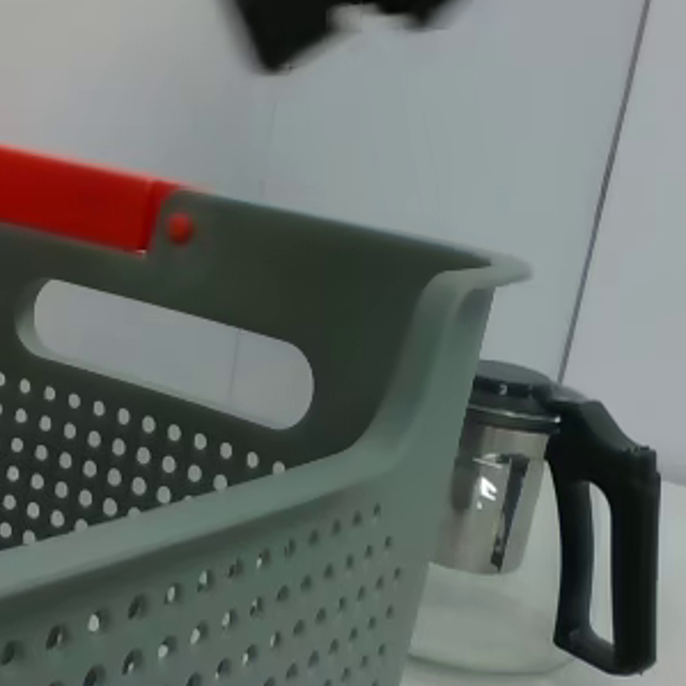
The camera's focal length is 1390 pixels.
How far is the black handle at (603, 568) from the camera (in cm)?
56.5
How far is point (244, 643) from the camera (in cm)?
27.4
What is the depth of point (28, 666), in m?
0.217
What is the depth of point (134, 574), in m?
0.229
